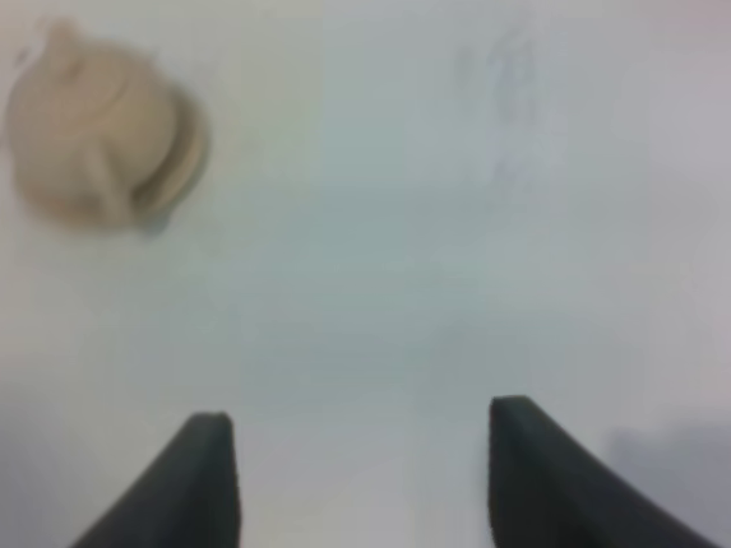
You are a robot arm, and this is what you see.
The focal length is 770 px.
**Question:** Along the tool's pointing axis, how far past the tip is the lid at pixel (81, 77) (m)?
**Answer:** Around 0.302 m

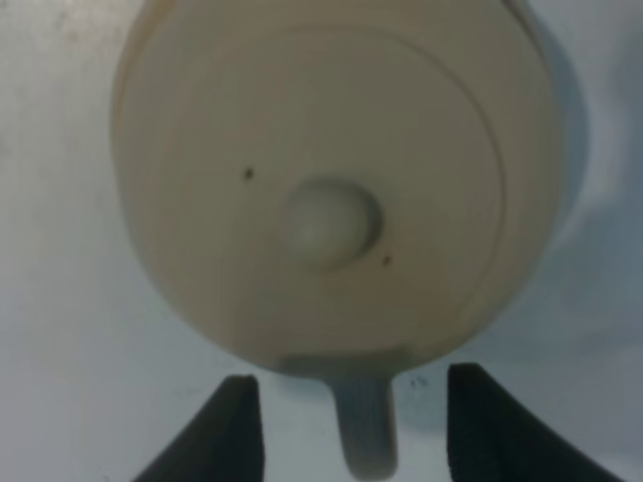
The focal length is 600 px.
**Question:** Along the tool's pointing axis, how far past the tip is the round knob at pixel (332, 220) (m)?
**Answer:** Around 0.017 m

